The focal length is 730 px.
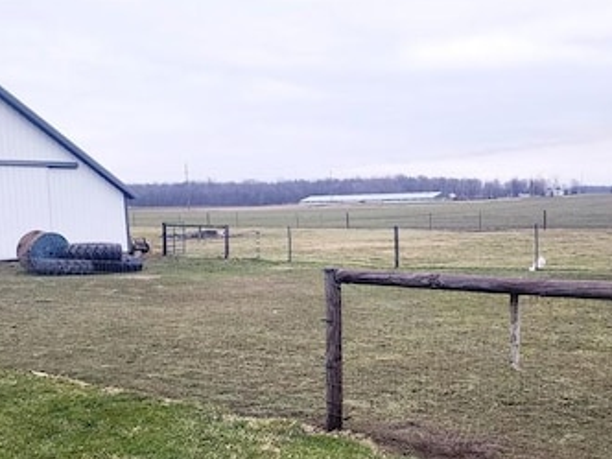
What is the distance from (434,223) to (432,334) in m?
47.9

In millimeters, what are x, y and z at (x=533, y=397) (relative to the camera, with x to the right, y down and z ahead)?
(1999, 1476, 6260)

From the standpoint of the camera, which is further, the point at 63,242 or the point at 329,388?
the point at 63,242

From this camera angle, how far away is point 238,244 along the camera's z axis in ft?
116

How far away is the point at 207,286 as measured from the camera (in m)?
16.0

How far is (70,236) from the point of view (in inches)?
950

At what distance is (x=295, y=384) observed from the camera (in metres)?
6.74

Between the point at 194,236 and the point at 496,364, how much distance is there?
106ft

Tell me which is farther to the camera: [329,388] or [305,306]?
[305,306]

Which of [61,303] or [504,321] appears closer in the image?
[504,321]

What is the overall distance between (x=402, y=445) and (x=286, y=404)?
1388 millimetres

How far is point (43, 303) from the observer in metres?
13.2

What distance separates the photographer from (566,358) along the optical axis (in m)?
7.85

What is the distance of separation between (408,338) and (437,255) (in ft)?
62.5

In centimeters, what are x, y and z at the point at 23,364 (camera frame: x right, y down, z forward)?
(-301, 144, 766)

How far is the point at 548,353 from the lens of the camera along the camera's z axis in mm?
8163

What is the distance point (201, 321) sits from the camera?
10.8m

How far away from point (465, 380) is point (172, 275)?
12744mm

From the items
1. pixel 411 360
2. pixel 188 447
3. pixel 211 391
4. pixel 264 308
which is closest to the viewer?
pixel 188 447

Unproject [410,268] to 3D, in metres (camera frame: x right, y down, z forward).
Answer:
(3.10, 1.17, 21.53)

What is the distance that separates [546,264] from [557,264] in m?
0.46

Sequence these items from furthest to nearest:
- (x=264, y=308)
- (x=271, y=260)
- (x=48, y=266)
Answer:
(x=271, y=260), (x=48, y=266), (x=264, y=308)

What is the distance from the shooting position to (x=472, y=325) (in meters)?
10.0
